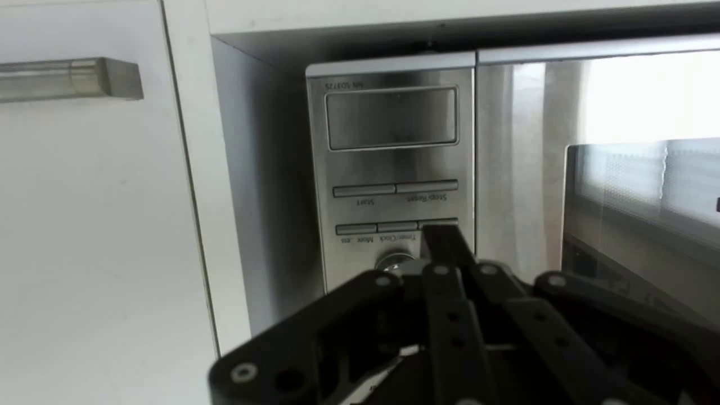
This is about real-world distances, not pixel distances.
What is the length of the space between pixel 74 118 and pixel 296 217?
6.88 inches

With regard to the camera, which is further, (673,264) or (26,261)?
(673,264)

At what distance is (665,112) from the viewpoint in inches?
8.56

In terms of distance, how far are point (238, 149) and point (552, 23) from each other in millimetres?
180

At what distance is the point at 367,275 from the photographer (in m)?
0.12

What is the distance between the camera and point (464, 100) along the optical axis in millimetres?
212

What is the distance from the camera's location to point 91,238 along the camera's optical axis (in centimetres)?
21.3

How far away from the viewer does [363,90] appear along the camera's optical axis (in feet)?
0.69

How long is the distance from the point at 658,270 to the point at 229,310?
249 millimetres

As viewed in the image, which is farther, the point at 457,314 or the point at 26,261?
the point at 26,261

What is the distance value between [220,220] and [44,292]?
0.10 meters

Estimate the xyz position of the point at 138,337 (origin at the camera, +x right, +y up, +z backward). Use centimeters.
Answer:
(-12.3, -7.3, -22.6)

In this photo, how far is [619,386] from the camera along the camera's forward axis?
74mm

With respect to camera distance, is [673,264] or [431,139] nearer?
[431,139]

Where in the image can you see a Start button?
[364, 192]

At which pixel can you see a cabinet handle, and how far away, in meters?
[104, 79], 0.170 meters

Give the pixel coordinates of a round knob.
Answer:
[395,259]

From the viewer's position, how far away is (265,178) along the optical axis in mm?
268

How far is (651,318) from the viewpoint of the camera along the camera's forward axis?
4.06 inches

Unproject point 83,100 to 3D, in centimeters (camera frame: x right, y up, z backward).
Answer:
(-13.4, 5.0, -19.7)

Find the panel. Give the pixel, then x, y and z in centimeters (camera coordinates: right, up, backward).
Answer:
[394, 166], at (1.6, 2.0, -21.9)
